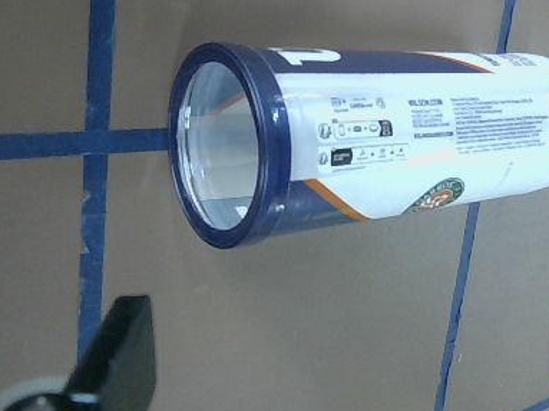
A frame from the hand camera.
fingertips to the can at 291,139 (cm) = left 2; up 2; forward 8
